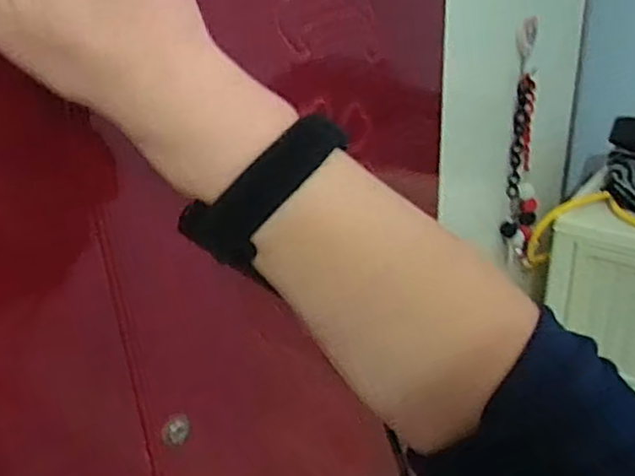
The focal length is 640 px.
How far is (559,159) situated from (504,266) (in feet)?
0.89

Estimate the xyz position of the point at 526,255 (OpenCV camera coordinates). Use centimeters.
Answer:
(29.1, 2.4, 88.8)

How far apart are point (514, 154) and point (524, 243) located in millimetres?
135

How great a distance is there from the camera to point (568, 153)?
1.04m

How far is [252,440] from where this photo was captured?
159.0 cm

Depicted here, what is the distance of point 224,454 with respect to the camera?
1619 millimetres

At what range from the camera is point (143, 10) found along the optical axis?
257 mm

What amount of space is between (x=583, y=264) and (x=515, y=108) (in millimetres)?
235

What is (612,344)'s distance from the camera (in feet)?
2.92

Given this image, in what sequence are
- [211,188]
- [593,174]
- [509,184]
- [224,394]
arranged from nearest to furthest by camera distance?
[211,188], [509,184], [593,174], [224,394]

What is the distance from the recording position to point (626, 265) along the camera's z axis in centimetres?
83.2

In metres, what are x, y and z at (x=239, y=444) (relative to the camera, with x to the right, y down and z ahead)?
(-0.194, 0.513, 1.595)

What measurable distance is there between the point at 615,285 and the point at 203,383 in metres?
1.04

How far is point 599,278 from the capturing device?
85.6 cm

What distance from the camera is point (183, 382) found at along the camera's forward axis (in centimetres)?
157.1

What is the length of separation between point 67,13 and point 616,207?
818 mm

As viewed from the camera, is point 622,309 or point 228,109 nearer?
point 228,109

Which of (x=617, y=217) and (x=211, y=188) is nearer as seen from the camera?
(x=211, y=188)

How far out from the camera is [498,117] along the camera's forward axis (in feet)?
2.79

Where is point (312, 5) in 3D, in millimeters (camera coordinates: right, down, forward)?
(-3, -162, 447)

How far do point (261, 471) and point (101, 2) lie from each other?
1.52 m

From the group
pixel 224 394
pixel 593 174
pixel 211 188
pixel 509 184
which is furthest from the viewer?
pixel 224 394
